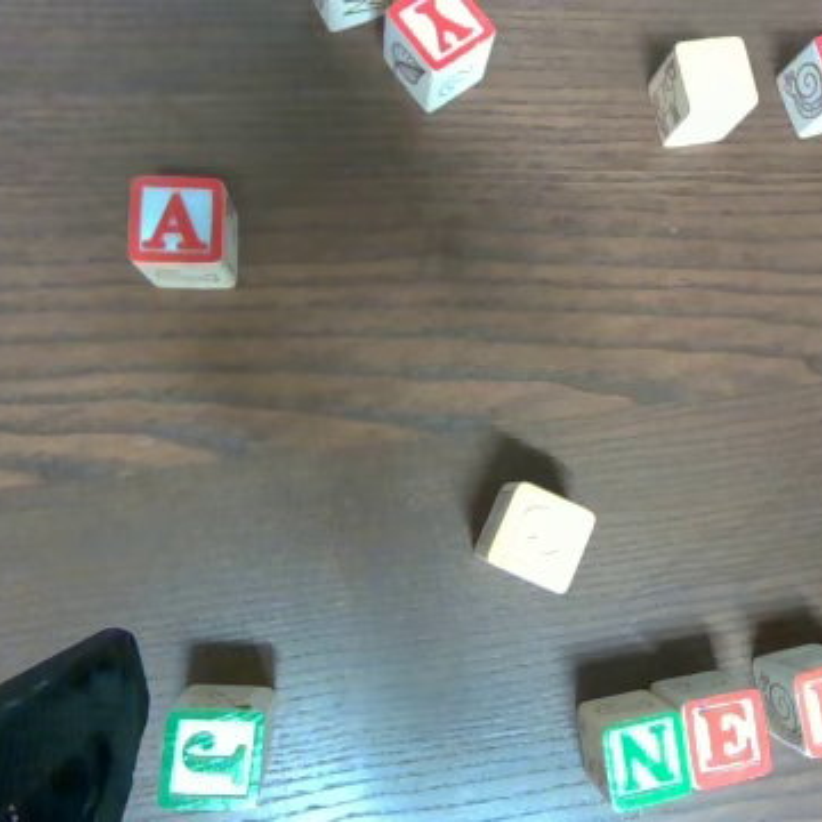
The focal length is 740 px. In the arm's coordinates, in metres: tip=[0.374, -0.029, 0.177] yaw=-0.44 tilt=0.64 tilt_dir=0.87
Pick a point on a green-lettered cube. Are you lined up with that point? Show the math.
Green-lettered cube: at (631, 727)
Spot straight below the gripper: (396, 577)
Gap right in the picture ≈ 0.079 m
Gap up in the picture ≈ -0.047 m
Picture right, in the arm's axes = (cos(yaw), sin(yaw)) = (cos(-0.44), sin(-0.44)) = (0.905, -0.426)
Picture up, in the arm's axes = (-sin(yaw), cos(yaw)) = (0.426, 0.905)
Move = gap right × picture right + gap up × picture up = 0.079 × (0.905, -0.426) + (-0.047) × (0.426, 0.905) = (0.051, -0.076) m
Goal = tip + move = (0.374, -0.029) + (0.051, -0.076) = (0.425, -0.105) m
Distance to move = √(0.051² + (-0.076)²) = 0.092 m
Lined up (within 0.02 m)? 0.092 ≥ 0.02, so no
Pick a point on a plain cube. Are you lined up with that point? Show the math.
Plain cube: at (702, 90)
Spot straight below the gripper: (396, 577)
Gap right in the picture ≈ 0.109 m
Gap up in the picture ≈ 0.188 m
Picture right, in the arm's axes = (cos(yaw), sin(yaw)) = (cos(-0.44), sin(-0.44)) = (0.905, -0.426)
Picture up, in the arm's axes = (-sin(yaw), cos(yaw)) = (0.426, 0.905)
Move = gap right × picture right + gap up × picture up = 0.109 × (0.905, -0.426) + 0.188 × (0.426, 0.905) = (0.179, 0.124) m
Goal = tip + move = (0.374, -0.029) + (0.179, 0.124) = (0.553, 0.095) m
Distance to move = √(0.179² + 0.124²) = 0.218 m
Lined up (within 0.02 m)? 0.218 ≥ 0.02, so no
